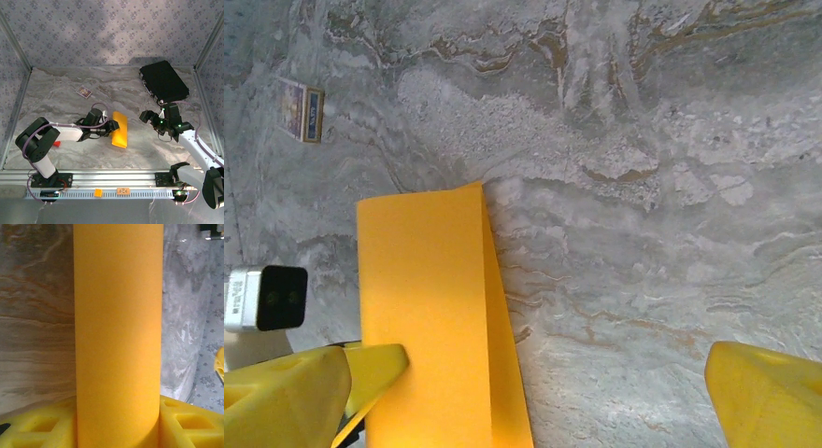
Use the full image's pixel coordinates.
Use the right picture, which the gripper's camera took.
**Along the approach direction, how far is the folded paper at pixel <425, 308> past the fingertips?**
10.8 centimetres

**I need to point straight at the card at pixel <304, 110>. How much left/right, how much up/down?**
23.5 centimetres to the left, then 1.7 centimetres up

**left or right of the gripper, the folded paper at pixel <425, 308>?**
Left

**How far ahead of the fingertips is the card at pixel <304, 110>, measured along the gripper's pointing direction?**
33.3 centimetres

